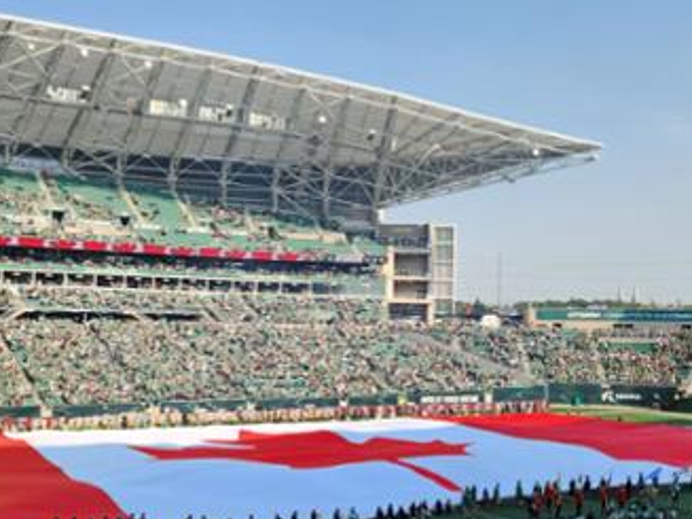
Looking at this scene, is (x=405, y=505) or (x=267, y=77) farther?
(x=267, y=77)

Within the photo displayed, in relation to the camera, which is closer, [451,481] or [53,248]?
[451,481]

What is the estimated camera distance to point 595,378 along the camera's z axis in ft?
242

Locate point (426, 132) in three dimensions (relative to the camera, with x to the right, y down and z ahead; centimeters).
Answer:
(645, -1034, 7653)

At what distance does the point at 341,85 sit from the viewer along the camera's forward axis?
68468mm

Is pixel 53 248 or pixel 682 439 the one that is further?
pixel 53 248

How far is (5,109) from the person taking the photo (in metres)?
67.6

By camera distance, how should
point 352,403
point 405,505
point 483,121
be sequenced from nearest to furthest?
point 405,505 < point 352,403 < point 483,121

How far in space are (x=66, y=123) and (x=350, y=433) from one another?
38.9 m

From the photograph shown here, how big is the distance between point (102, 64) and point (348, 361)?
90.1 feet

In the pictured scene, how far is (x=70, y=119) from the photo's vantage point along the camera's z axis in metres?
71.6

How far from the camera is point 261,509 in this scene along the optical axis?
1205 inches

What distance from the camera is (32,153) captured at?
76180mm

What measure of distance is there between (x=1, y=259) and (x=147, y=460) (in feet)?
118

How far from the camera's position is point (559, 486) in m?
35.9

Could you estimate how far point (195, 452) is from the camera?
3984 centimetres

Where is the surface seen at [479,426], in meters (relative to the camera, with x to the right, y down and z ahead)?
(7.33, 9.29, 51.35)

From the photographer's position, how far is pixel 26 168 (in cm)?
7602

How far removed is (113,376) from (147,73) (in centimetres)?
2331

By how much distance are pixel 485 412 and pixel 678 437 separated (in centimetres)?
1545

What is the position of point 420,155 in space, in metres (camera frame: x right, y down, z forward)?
(6.31, -8.97, 81.16)

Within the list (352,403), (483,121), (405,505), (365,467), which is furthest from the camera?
(483,121)

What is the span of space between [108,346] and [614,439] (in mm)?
31813
